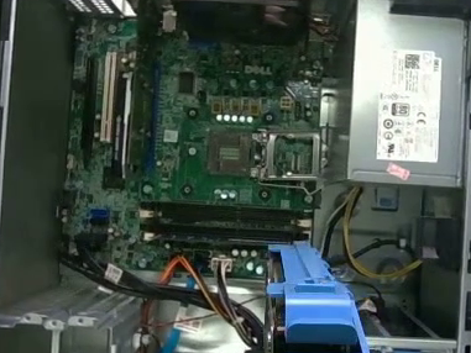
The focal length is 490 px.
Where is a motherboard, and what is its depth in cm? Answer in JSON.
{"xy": [194, 157], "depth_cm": 47.6}
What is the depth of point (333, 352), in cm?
12.2
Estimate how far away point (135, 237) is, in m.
0.472
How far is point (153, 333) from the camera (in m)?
0.426
